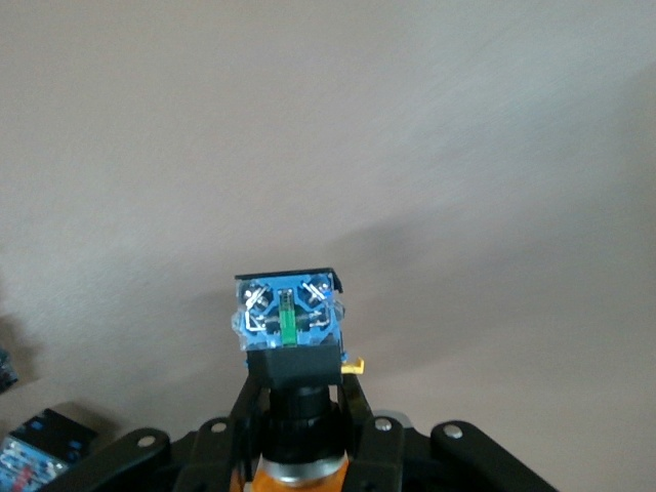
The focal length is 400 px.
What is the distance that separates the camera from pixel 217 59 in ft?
0.677

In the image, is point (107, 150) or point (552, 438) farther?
point (552, 438)

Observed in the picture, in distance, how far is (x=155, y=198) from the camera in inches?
8.35

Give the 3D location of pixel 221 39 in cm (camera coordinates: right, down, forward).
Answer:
(-5.7, -10.9, 20.6)

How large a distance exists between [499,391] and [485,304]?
2.03 inches

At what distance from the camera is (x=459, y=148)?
21.3 centimetres

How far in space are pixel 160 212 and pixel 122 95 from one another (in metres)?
0.064

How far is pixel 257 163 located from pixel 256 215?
2.8 centimetres

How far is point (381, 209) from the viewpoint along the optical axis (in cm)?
21.5

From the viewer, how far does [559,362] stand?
0.740 ft

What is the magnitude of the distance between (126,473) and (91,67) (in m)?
0.200

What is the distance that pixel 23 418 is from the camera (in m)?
0.220

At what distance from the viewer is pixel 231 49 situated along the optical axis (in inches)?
8.12

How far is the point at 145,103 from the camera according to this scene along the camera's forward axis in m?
0.208

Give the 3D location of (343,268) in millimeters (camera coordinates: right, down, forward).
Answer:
(7, 11, 218)

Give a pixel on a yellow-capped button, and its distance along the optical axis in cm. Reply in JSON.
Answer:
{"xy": [352, 367], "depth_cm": 15.3}
